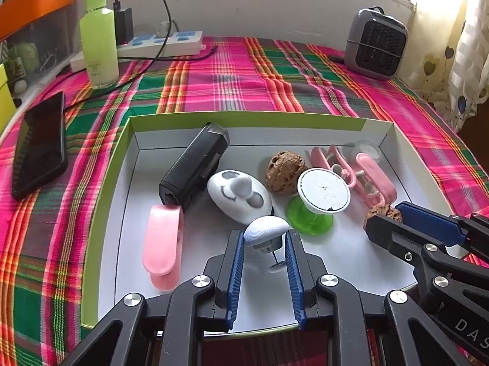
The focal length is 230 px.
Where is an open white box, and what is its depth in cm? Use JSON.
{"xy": [108, 187], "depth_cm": 11.2}
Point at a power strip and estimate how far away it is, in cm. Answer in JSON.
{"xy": [160, 42], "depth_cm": 29.9}
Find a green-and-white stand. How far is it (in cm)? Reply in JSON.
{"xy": [319, 198], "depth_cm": 12.7}
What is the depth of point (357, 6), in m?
0.451
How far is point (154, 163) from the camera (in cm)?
16.5
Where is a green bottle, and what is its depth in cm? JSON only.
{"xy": [99, 35], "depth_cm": 18.6}
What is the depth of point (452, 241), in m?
0.108
